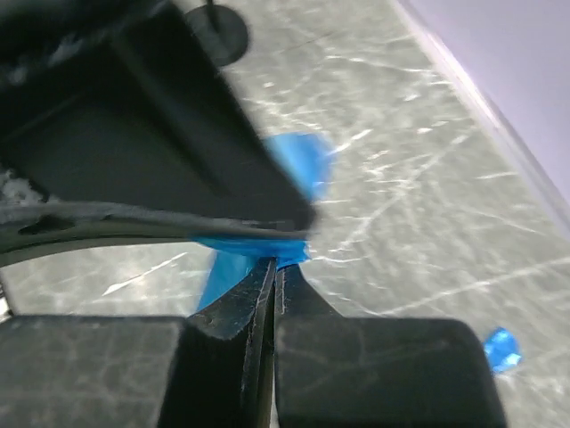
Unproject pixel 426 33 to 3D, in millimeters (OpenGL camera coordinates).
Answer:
(231, 307, -597)

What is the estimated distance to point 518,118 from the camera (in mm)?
549

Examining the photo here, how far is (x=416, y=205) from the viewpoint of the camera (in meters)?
0.511

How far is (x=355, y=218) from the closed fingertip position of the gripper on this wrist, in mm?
361

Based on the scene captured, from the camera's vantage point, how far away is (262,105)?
21.00 inches

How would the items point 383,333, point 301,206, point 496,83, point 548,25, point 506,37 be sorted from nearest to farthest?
point 383,333
point 301,206
point 548,25
point 506,37
point 496,83

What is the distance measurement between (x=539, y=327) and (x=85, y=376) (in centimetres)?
59.2

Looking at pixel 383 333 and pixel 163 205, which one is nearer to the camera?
pixel 383 333

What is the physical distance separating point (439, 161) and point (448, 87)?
0.136 metres

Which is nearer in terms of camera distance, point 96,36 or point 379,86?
point 96,36

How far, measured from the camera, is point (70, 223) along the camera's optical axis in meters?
0.072

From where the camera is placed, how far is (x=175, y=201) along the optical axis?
0.287 feet

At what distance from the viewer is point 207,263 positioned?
18.24 inches

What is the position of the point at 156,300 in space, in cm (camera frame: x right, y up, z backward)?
(-17.3, -11.3, -44.6)

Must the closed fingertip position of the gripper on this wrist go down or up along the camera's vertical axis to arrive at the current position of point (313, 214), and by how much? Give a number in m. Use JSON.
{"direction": "up", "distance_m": 0.018}

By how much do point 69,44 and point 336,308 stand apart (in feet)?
1.430

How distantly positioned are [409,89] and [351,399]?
60.4 cm

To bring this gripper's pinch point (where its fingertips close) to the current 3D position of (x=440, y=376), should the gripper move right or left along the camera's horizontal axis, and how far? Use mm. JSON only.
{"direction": "right", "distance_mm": 18}

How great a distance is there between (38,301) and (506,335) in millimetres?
599

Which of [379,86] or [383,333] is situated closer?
[383,333]

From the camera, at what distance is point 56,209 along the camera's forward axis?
0.067 m

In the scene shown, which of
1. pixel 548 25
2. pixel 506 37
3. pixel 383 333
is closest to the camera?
pixel 383 333

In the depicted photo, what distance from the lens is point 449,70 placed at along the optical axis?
0.580 metres

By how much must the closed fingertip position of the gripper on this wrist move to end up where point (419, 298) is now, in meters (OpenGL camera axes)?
(0.179, -0.098, -0.326)

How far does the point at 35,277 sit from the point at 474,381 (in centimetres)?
54.0

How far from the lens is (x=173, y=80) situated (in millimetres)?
95

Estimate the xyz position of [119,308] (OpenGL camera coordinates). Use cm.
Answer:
(-21.7, -12.2, -44.0)
